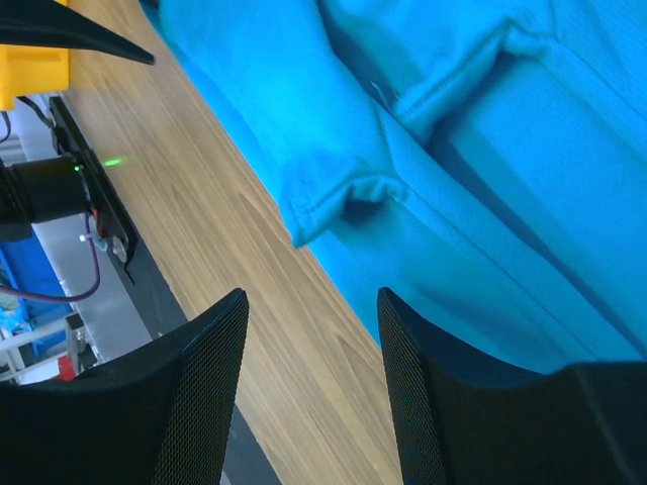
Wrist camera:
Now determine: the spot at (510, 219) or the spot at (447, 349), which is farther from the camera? the spot at (510, 219)
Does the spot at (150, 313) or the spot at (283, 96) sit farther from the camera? the spot at (150, 313)
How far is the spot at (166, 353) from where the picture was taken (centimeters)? 8.8 centimetres
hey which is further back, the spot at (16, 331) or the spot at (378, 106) the spot at (16, 331)
